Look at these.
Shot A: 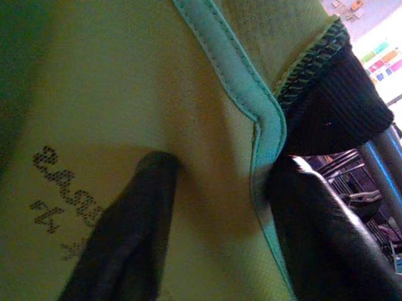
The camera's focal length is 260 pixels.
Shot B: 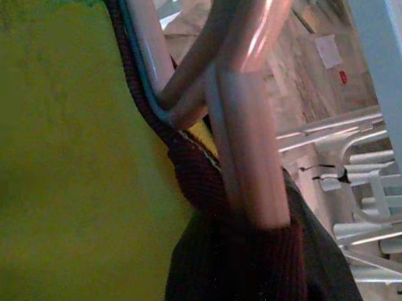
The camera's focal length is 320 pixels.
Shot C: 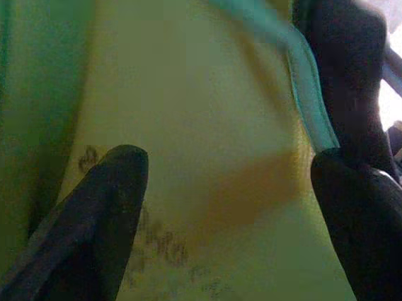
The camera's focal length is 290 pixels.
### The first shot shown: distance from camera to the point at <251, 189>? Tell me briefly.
Around 8.5 cm.

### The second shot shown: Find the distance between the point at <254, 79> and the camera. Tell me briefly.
About 5.7 cm from the camera.

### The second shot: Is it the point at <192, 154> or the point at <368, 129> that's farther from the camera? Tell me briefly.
the point at <368, 129>

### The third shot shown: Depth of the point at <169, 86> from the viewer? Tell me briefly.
Somewhere near 10.6 cm.

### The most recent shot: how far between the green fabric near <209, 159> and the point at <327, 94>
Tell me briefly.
Estimated: 4.7 cm.

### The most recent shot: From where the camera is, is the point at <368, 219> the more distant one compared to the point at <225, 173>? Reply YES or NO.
NO

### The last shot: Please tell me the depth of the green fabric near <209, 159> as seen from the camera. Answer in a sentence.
I'd estimate 11.0 cm.

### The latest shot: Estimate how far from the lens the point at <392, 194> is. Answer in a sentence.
It's about 6.4 cm away.

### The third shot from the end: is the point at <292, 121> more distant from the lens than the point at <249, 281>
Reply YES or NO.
NO

